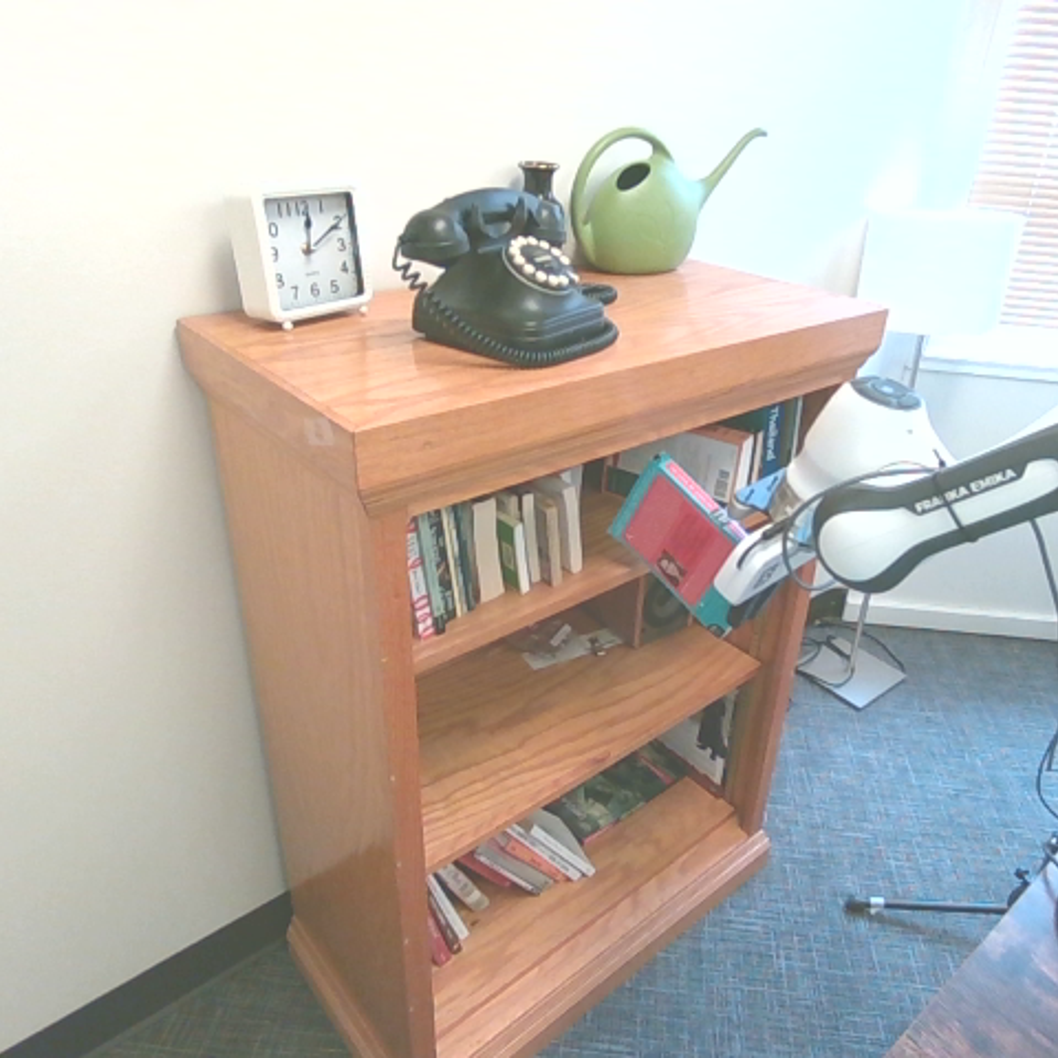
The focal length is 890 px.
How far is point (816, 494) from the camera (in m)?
0.880
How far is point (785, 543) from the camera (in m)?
0.914
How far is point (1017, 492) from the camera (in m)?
0.673
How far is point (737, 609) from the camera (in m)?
1.037
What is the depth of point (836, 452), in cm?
84.4
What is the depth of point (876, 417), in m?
0.811
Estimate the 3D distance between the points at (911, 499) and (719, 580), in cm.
25.1
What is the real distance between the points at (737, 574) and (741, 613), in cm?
13.5
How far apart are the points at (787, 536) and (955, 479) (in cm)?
24.0
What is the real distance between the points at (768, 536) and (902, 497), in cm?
17.7
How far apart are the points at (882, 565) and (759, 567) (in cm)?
16.0
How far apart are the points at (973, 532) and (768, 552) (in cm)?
22.8
